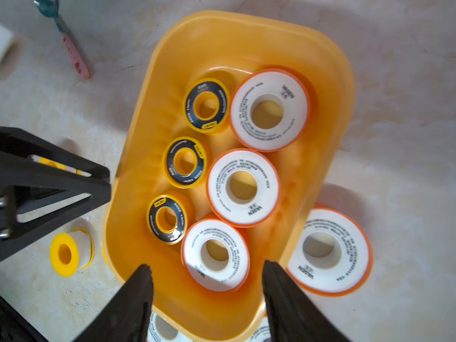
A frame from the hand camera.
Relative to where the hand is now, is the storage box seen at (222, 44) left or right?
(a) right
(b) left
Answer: a
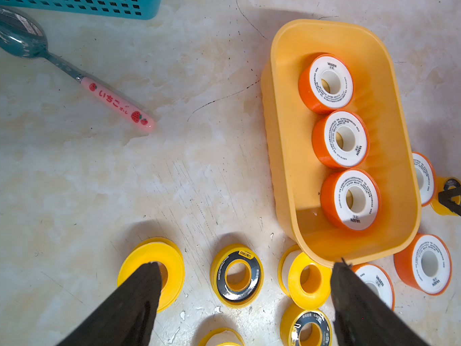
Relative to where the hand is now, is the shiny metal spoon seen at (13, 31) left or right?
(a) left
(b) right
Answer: a
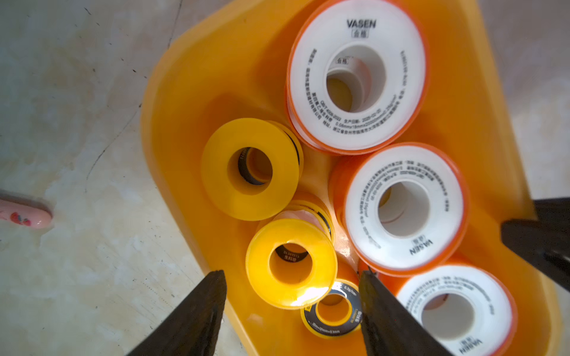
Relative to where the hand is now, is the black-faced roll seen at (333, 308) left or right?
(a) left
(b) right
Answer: b
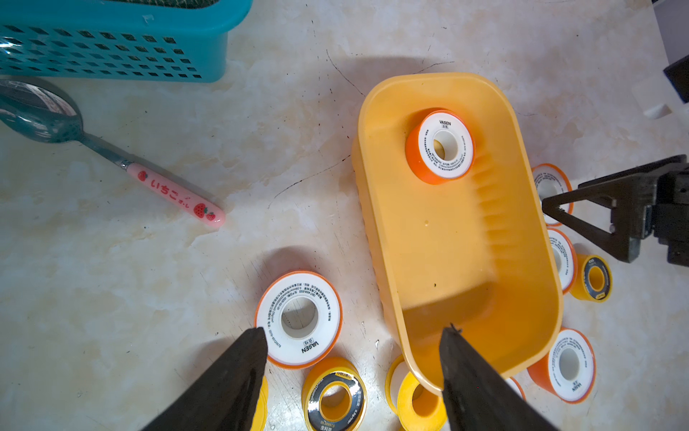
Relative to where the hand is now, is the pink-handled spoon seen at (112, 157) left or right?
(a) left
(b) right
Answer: a
